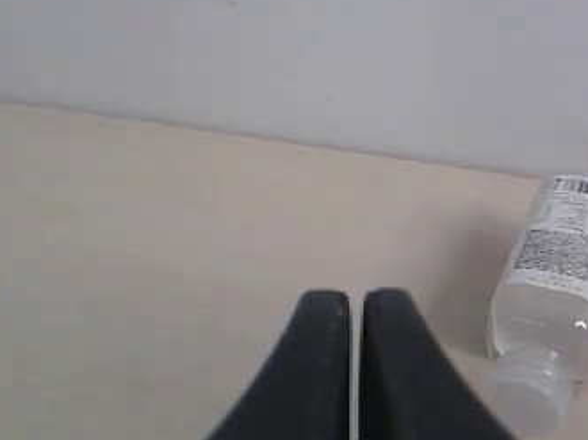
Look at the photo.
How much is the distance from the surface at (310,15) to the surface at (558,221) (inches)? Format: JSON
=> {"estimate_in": 10}
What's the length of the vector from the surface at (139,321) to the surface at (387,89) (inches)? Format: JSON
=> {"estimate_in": 10}
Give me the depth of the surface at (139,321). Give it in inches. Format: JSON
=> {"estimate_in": 23}
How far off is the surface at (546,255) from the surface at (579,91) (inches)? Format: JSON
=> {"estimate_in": 7}
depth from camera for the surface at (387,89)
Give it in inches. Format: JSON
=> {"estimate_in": 27}
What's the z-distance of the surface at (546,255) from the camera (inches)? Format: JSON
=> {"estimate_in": 19}
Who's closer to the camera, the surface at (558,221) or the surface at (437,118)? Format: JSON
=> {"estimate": "surface at (558,221)"}
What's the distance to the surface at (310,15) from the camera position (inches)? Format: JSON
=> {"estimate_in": 26}
